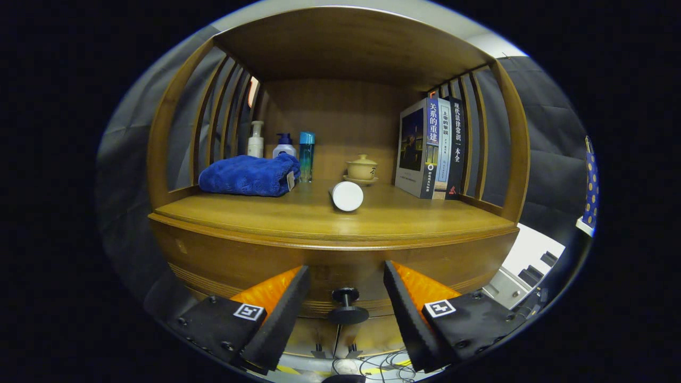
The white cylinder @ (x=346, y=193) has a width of 0.040 m.
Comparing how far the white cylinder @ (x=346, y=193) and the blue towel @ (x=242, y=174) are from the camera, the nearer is the white cylinder.
